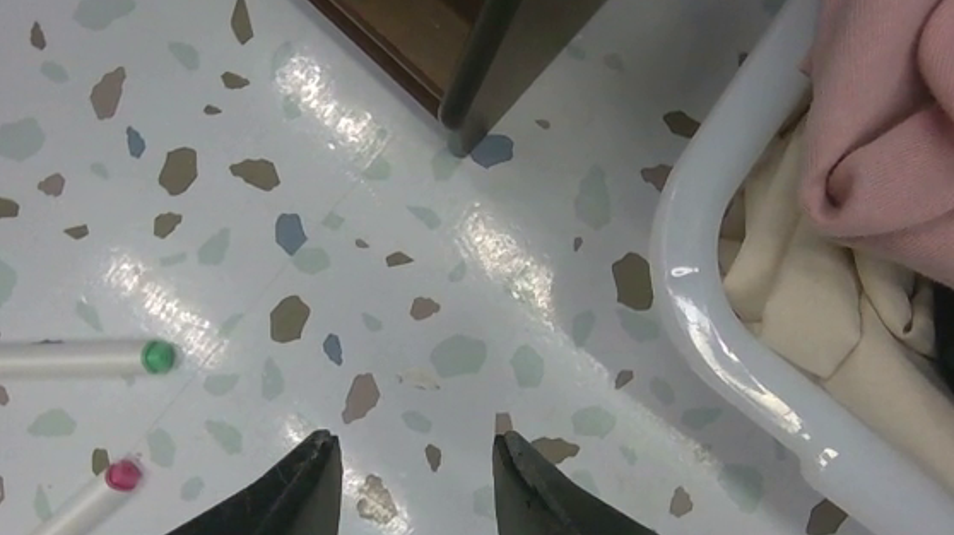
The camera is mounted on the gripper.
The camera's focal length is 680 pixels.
estimated depth of the dark brown wooden desk organiser @ (416, 16) = 0.202m
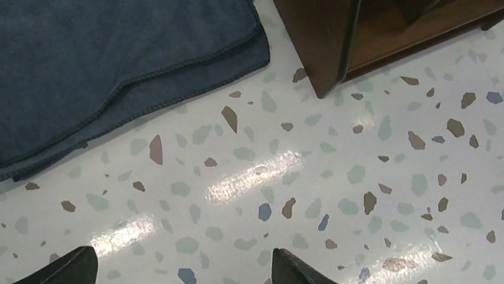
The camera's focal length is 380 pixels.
estimated depth of the dark brown wooden desk organiser @ (355, 15) = 0.254m
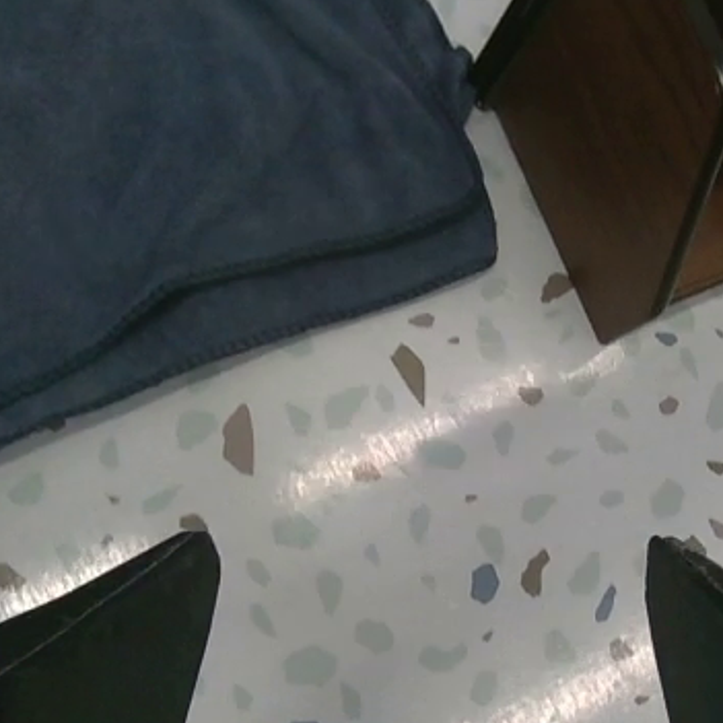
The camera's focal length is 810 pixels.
estimated depth of the dark blue cloth @ (122, 155) = 0.308m
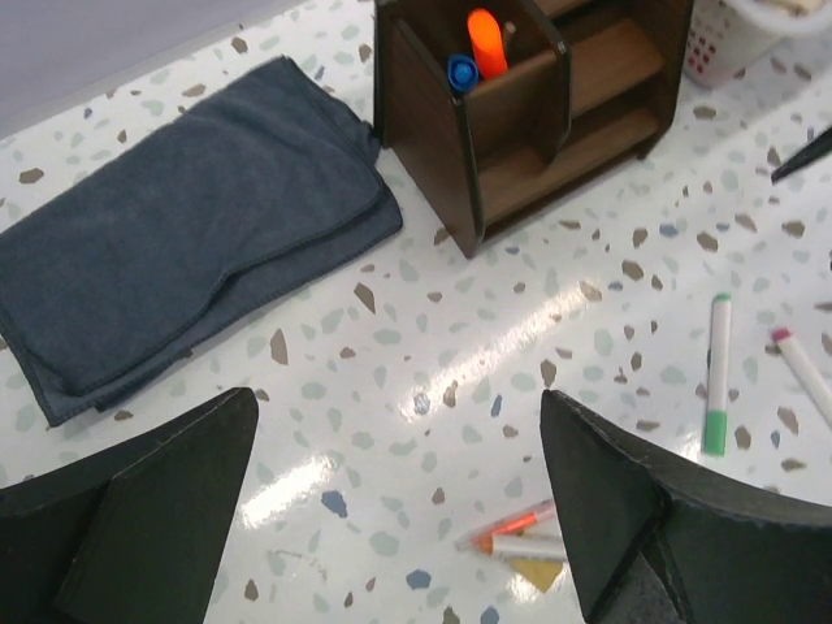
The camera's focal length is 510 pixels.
estimated depth of the wooden organiser @ (501, 148) = 0.373m
